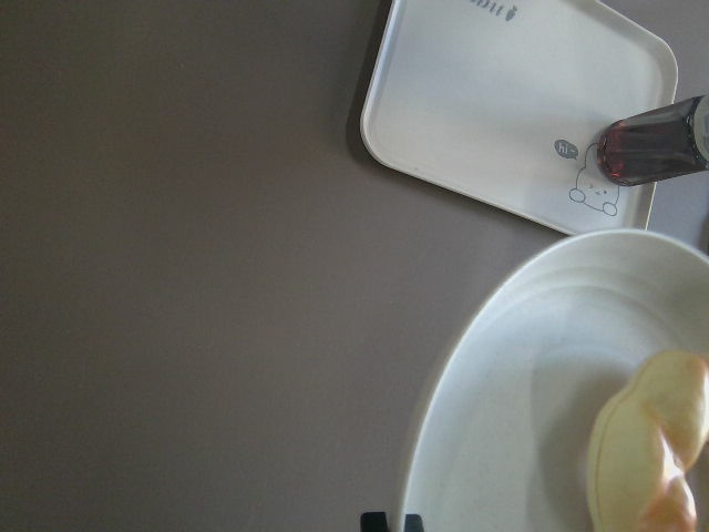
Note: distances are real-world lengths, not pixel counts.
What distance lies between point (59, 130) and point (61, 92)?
0.026m

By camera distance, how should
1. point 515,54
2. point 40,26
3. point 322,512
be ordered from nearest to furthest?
point 40,26
point 322,512
point 515,54

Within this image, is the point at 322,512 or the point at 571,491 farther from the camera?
the point at 322,512

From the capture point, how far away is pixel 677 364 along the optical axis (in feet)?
0.661

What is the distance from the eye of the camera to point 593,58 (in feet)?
1.617

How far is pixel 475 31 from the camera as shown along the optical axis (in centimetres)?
45.1

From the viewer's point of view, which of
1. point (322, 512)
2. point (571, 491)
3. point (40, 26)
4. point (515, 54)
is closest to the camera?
point (571, 491)

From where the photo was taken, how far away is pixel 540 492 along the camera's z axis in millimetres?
197

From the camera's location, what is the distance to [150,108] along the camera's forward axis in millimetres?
364

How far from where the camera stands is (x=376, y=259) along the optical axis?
16.55 inches

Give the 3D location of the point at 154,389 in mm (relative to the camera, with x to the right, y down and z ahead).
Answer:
(-142, 85, 364)

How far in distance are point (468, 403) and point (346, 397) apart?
0.239 meters

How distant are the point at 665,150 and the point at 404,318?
0.854ft

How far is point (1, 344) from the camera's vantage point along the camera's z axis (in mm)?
333

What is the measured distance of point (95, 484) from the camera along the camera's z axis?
0.351 m

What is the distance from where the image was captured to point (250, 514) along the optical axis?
386 mm

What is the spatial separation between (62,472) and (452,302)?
31.6 cm

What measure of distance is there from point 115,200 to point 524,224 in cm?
33.9

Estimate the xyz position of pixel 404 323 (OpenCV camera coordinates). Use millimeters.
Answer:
(41, 45, 429)

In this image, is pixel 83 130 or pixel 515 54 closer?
pixel 83 130

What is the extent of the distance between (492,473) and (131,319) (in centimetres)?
27.2

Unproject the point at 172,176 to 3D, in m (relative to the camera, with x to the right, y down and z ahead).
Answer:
(-0.131, -0.066, 0.369)

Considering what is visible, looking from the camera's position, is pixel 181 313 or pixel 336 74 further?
pixel 336 74
